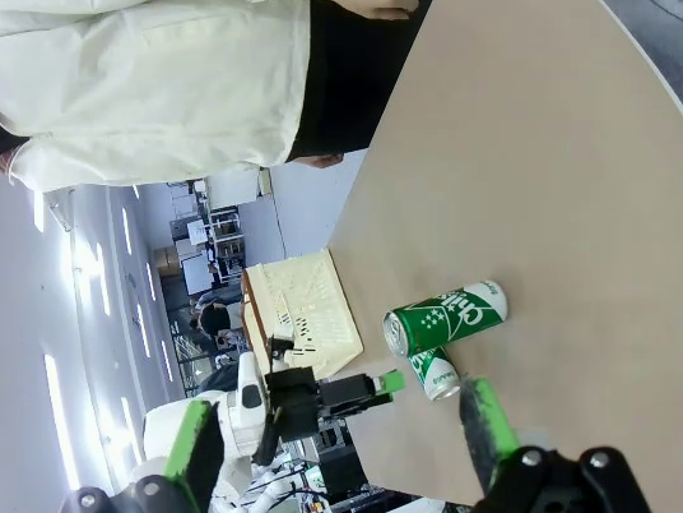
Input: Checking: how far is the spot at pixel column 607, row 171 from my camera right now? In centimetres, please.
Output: Close to 32.8 centimetres.
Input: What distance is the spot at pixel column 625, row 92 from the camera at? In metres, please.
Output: Its depth is about 0.290 metres.
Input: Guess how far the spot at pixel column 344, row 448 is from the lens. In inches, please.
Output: About 126.2 inches.
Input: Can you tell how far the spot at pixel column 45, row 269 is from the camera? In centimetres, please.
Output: Looks like 344.6 centimetres.
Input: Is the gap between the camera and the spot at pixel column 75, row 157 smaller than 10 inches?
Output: nope
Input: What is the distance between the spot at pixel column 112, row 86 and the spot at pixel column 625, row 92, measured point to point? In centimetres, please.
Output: I get 61.3 centimetres.
